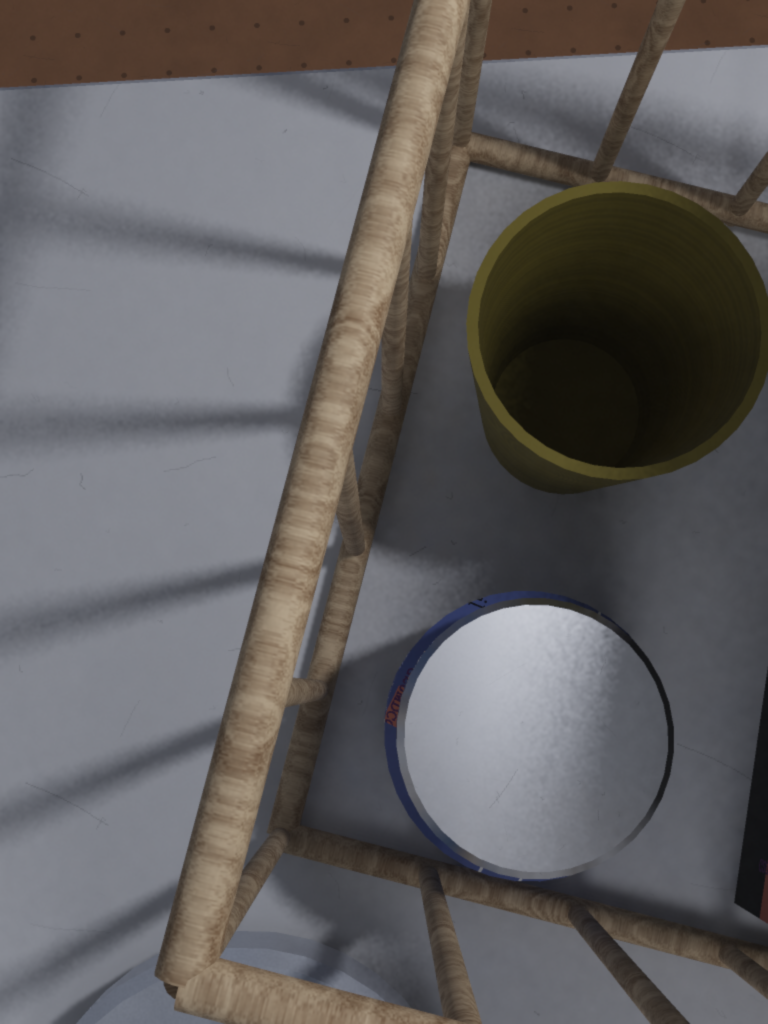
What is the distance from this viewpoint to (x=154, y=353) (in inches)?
17.56

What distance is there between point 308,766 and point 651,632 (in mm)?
119

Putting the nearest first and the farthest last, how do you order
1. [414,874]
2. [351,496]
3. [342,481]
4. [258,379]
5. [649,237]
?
[342,481]
[351,496]
[649,237]
[414,874]
[258,379]

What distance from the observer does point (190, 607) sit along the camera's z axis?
435 millimetres

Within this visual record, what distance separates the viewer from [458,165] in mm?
443

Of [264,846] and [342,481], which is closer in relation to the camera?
[342,481]

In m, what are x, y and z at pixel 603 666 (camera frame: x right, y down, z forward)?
(0.056, 0.039, 0.338)

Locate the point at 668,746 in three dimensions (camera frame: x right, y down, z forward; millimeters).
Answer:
(72, 59, 336)

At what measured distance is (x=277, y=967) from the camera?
1.268ft

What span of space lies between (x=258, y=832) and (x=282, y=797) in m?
0.018

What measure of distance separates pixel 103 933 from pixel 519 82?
0.315 metres

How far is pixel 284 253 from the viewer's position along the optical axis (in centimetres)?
45.1

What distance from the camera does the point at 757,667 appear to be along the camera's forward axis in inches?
17.03

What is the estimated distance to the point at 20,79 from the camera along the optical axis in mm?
1158

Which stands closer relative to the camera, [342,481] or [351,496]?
[342,481]

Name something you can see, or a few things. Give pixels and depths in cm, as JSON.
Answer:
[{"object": "jar", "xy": [528, 736], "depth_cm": 33.6}]

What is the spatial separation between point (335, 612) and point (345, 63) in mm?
850

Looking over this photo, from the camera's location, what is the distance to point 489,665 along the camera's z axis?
338mm
